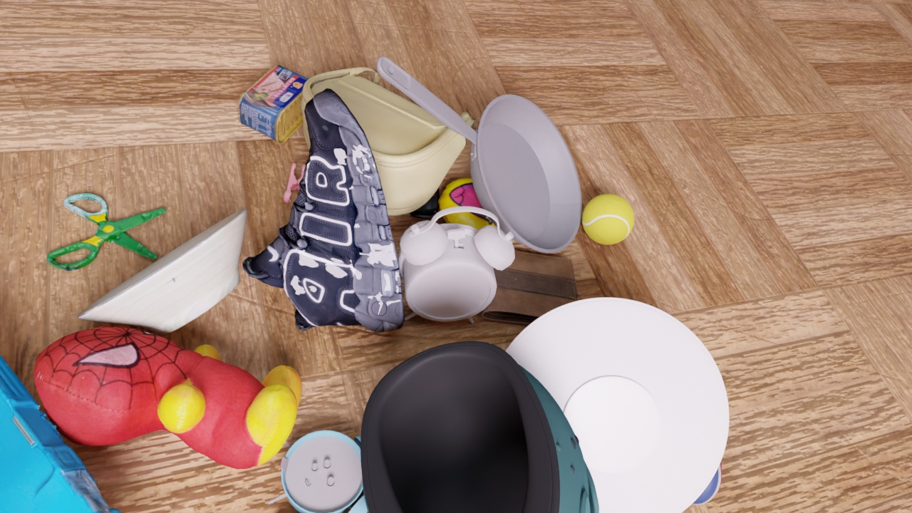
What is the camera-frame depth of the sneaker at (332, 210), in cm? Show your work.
Edge pixels: (325, 90), (375, 331)
Actual size across the line of sight ≈ 24.6 cm
Size in pixels = sqrt((375 - 325)^2 + (331 - 90)^2) = 246 px
Focal length ≈ 650 px
Distance from the camera = focal length * actual size / size in pixels = 650 * 24.6 / 246 = 65.0 cm
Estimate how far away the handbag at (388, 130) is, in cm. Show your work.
Edge pixels: (303, 85), (440, 187)
Actual size across the line of sight ≈ 20.9 cm
Size in pixels = sqrt((440 - 303)^2 + (187 - 85)^2) = 171 px
Distance from the camera = focal length * actual size / size in pixels = 650 * 20.9 / 171 = 79.4 cm
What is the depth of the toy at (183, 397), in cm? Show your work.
Edge pixels: (33, 373), (297, 414)
Actual size across the line of sight ≈ 22.8 cm
Size in pixels = sqrt((297 - 33)^2 + (414 - 373)^2) = 267 px
Distance from the camera = focal length * actual size / size in pixels = 650 * 22.8 / 267 = 55.5 cm
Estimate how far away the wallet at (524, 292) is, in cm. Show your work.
Edge pixels: (493, 299), (577, 298)
Actual size across the line of sight ≈ 9.9 cm
Size in pixels = sqrt((577 - 493)^2 + (299 - 298)^2) = 84 px
Distance from the camera = focal length * actual size / size in pixels = 650 * 9.9 / 84 = 76.6 cm
